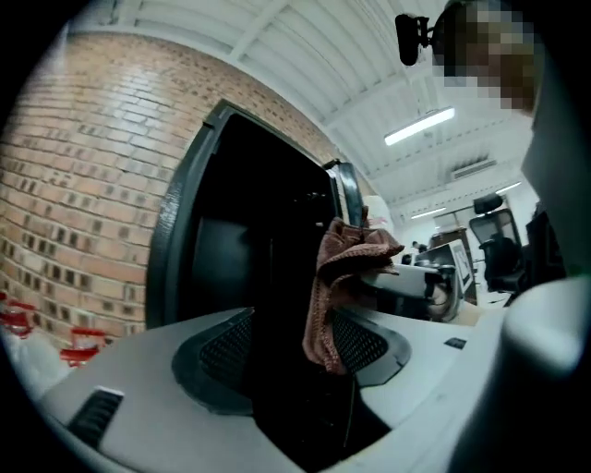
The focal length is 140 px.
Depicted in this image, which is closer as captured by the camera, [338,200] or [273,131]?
[273,131]

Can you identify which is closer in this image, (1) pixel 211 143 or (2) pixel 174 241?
(2) pixel 174 241

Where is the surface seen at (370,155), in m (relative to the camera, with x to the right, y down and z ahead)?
(1.518, -1.605, 2.406)

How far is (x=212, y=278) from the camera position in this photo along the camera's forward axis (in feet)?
1.291

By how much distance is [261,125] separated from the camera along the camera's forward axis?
0.258m

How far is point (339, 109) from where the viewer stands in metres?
1.601

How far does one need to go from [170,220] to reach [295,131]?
1.339 meters

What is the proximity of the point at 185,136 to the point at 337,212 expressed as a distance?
2.364 feet

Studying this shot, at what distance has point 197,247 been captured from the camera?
38.1 centimetres

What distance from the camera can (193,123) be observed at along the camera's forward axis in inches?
18.72

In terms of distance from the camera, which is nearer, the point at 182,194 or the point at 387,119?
the point at 182,194

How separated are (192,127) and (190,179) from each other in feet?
2.165

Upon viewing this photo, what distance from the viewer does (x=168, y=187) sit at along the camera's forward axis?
12.3 centimetres

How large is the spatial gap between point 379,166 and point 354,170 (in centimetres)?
311.4

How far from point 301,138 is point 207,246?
1.232 metres

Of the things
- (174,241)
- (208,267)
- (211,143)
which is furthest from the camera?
(208,267)

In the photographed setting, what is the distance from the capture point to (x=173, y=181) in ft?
0.418

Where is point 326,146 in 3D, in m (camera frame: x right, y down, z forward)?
(0.373, -1.076, 1.510)

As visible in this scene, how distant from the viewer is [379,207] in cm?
95.7

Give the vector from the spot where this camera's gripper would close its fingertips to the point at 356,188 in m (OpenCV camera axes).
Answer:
(0.163, -0.182, 0.253)

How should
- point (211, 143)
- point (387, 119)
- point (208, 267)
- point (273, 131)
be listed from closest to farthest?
point (211, 143)
point (273, 131)
point (208, 267)
point (387, 119)

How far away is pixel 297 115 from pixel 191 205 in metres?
1.657

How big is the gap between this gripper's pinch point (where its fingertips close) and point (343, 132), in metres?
2.644

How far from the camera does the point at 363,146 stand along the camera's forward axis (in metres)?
2.203

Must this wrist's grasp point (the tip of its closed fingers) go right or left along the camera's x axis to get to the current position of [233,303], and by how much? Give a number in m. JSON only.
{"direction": "left", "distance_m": 0.217}

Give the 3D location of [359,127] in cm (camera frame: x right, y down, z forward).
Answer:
(104.4, -176.5, 182.8)
